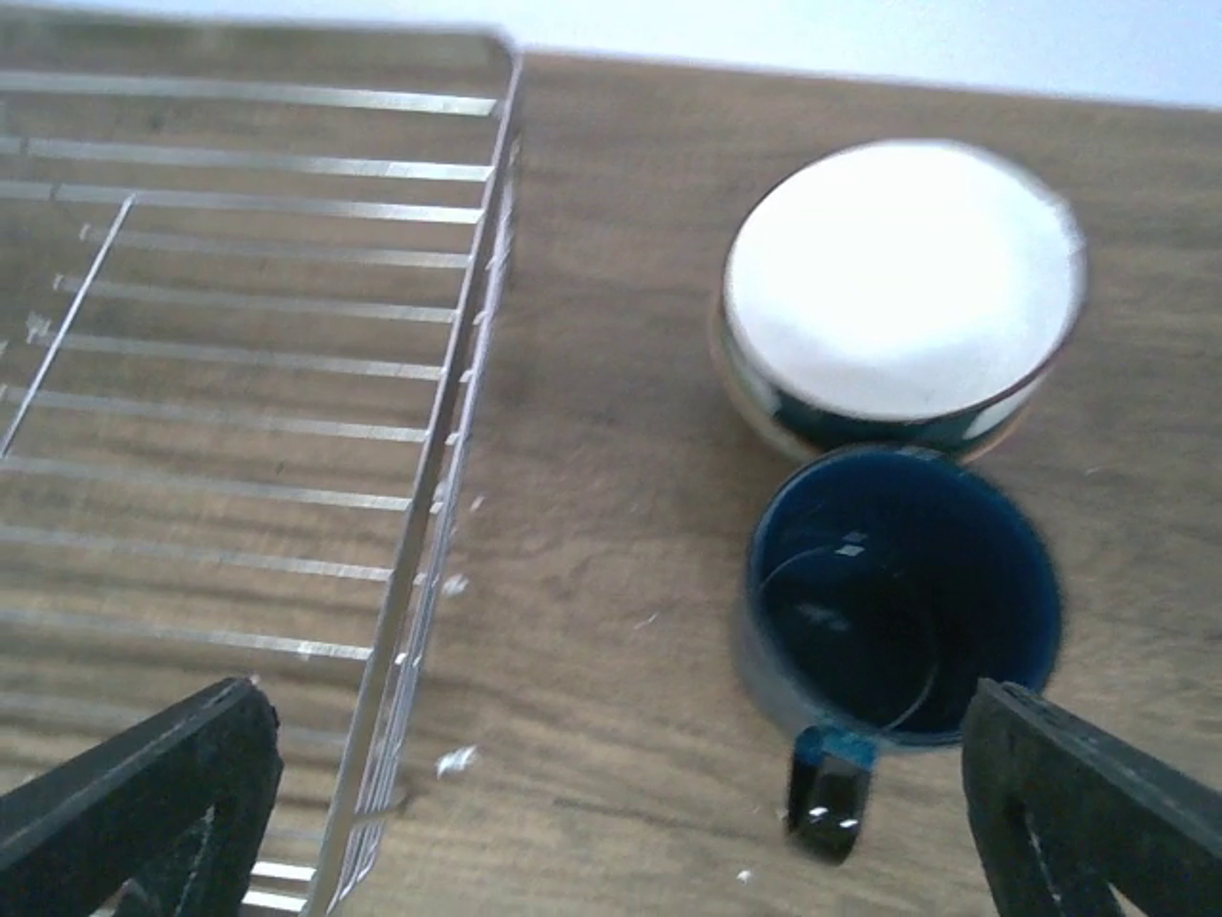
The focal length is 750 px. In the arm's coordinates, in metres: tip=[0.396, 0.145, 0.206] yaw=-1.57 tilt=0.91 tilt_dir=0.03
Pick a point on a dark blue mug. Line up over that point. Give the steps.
Dark blue mug: pixel (902, 583)
Spot straight below the gripper: (636, 798)
Gap right in the picture ≈ 0.103 m
Gap up in the picture ≈ 0.075 m
Picture right, in the arm's axes = (cos(yaw), sin(yaw)) = (cos(-1.57), sin(-1.57)) = (0.001, -1.000)
Picture up, in the arm's axes = (-sin(yaw), cos(yaw)) = (1.000, 0.001)
Move = gap right × picture right + gap up × picture up = 0.103 × (0.001, -1.000) + 0.075 × (1.000, 0.001) = (0.075, -0.103) m
New position = tip + move = (0.396, 0.145) + (0.075, -0.103) = (0.471, 0.042) m
Distance to move = √(0.075² + (-0.103)²) = 0.127 m
Lined up to begin with (within 0.02 m)? 0.127 ≥ 0.02, so no
